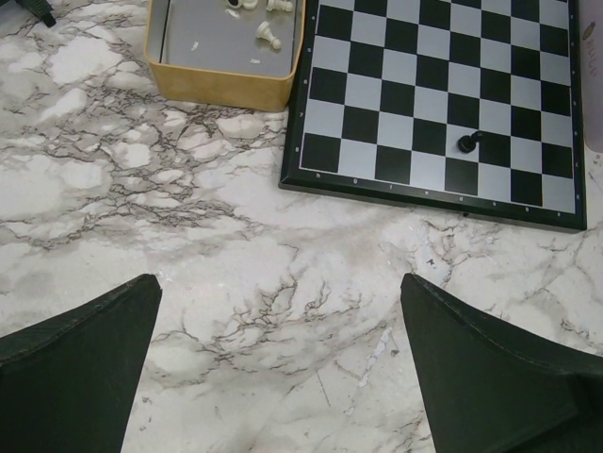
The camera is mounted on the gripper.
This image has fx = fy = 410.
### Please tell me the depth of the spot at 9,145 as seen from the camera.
32.3 centimetres.

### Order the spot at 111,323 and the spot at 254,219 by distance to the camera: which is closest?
The spot at 111,323.

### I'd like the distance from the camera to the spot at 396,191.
34.7 centimetres.

